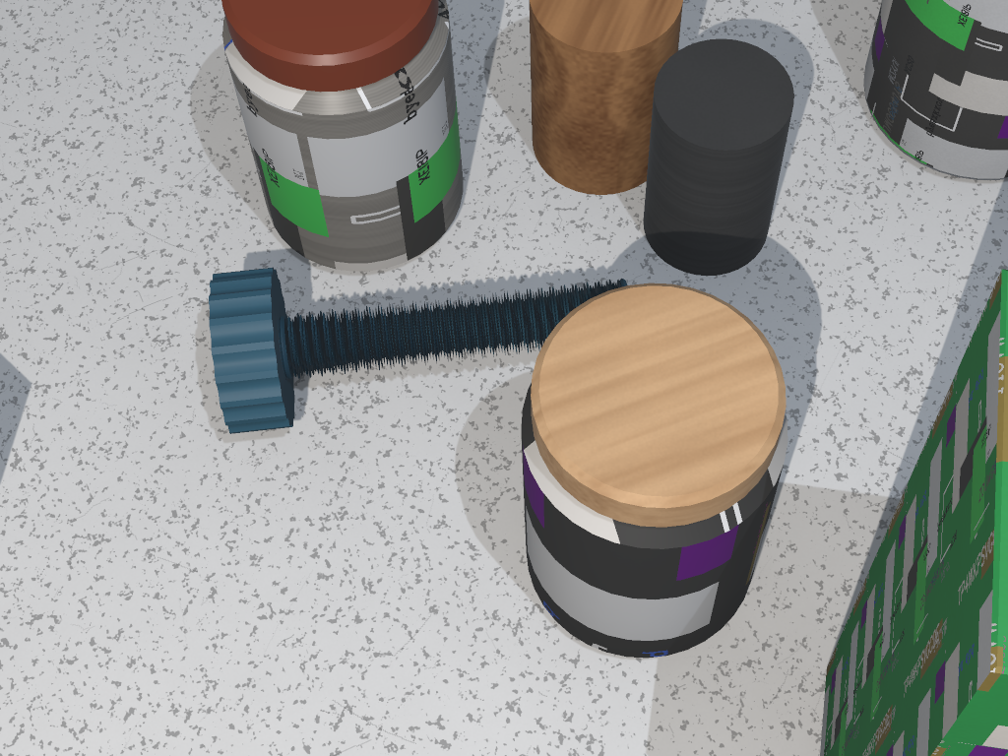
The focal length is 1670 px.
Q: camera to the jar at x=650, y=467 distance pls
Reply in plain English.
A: Depth: 385 mm.
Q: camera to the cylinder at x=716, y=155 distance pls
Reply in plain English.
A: Maybe 476 mm.
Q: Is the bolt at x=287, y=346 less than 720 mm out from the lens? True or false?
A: True.
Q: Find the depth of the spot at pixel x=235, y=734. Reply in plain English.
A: Roughly 465 mm from the viewpoint.
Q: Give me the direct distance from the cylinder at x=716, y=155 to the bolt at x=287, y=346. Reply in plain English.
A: Just about 136 mm.
